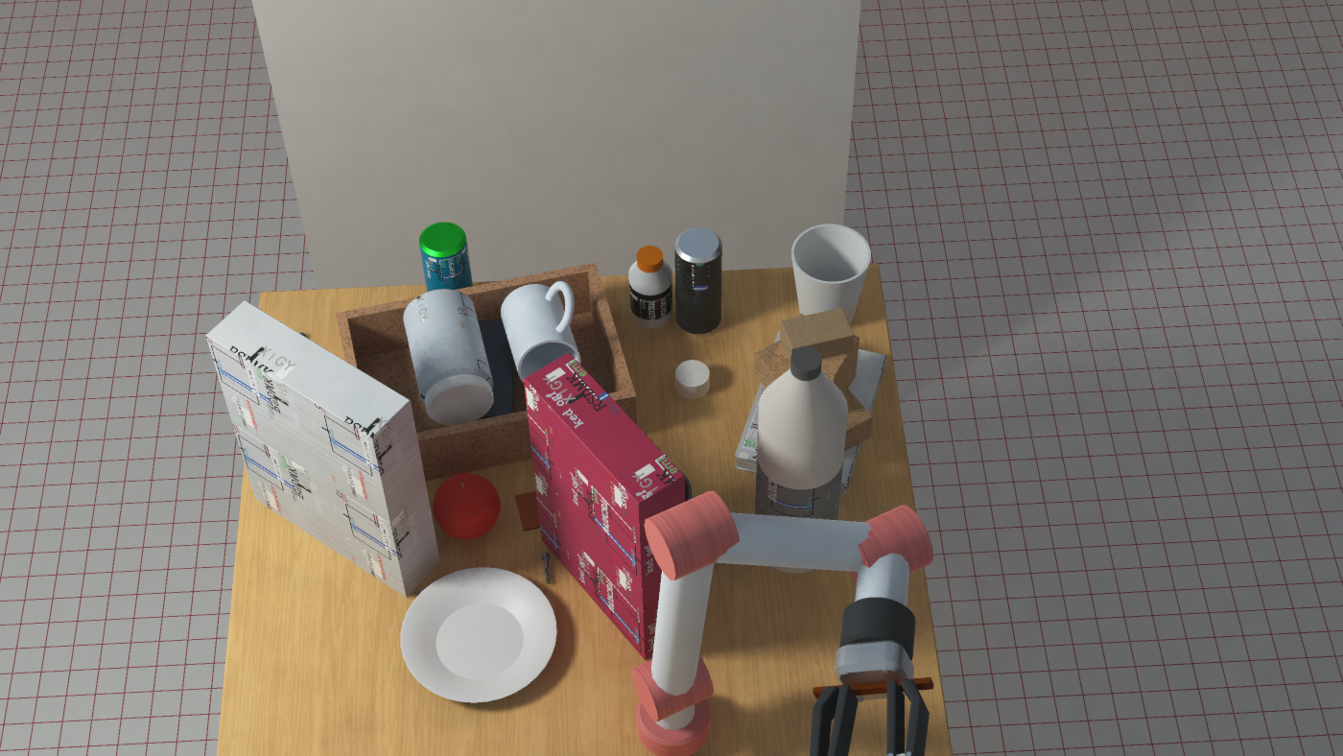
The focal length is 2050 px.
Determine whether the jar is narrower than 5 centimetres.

No.

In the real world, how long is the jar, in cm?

Maybe 15 centimetres.

